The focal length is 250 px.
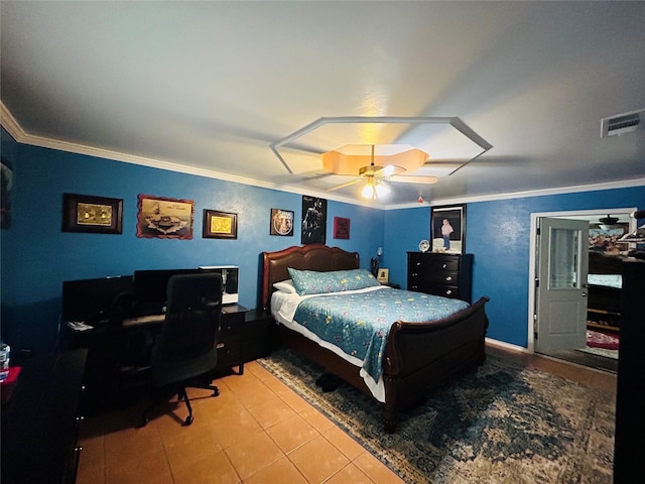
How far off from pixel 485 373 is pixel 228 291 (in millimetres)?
3319

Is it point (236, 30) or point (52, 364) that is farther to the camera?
point (52, 364)

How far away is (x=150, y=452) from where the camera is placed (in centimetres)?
177

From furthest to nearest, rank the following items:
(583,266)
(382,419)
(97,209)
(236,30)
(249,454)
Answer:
(583,266)
(97,209)
(382,419)
(249,454)
(236,30)

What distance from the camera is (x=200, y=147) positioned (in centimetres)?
244

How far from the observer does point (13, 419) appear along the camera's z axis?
1.05 m

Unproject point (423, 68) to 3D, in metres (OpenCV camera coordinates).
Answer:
(0.50, -0.85, 1.24)

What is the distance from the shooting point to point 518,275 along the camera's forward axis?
386 cm

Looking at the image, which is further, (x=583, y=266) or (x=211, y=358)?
(x=583, y=266)

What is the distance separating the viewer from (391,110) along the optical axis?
1.62 metres

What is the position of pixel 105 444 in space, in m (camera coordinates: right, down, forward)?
(-1.57, 1.46, 1.82)

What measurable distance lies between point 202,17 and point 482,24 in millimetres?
1107

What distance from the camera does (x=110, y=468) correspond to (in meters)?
1.63

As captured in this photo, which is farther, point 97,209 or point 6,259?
point 97,209

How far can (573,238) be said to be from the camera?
374 centimetres

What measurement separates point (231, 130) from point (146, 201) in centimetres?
157

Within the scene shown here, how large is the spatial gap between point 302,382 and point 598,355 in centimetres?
430

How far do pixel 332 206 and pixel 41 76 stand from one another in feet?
12.3

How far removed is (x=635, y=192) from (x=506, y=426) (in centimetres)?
320

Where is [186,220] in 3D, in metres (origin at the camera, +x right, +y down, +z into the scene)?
(-1.69, -0.27, 3.14)

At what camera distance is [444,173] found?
301 centimetres

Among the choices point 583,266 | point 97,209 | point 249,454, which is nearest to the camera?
point 249,454

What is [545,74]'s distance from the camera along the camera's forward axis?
1.26 m
